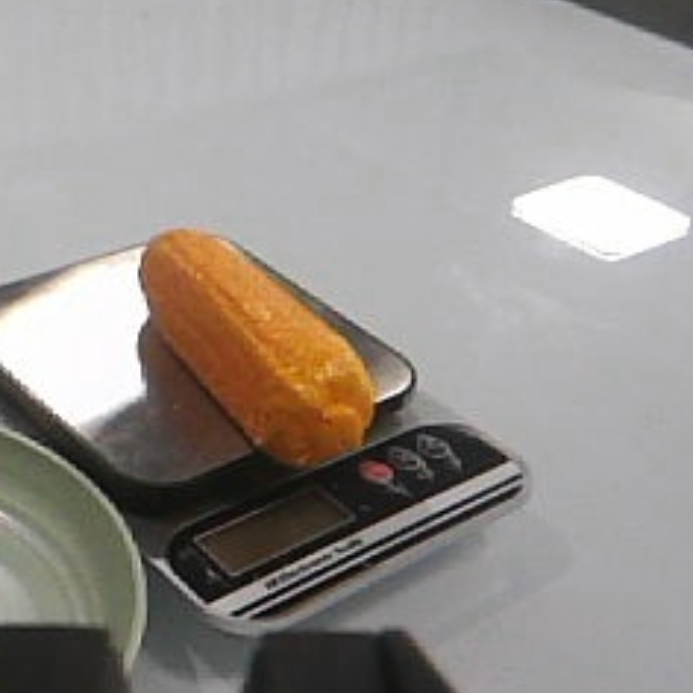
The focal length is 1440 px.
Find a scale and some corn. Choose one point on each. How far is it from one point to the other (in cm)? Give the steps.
Scale: pixel (259, 541), depth ≈ 47.4 cm
Corn: pixel (271, 362), depth ≈ 47.4 cm
Difference in the image plane ≈ 5.9 cm
Depth difference = 47.4 − 47.4 = 0.0 cm
Total distance = √(difference in the image plane² + depth difference²) = √(5.9² + 0.0²) = 5.9 cm
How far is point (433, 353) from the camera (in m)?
0.628
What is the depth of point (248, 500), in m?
0.490
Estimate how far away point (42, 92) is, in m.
0.847
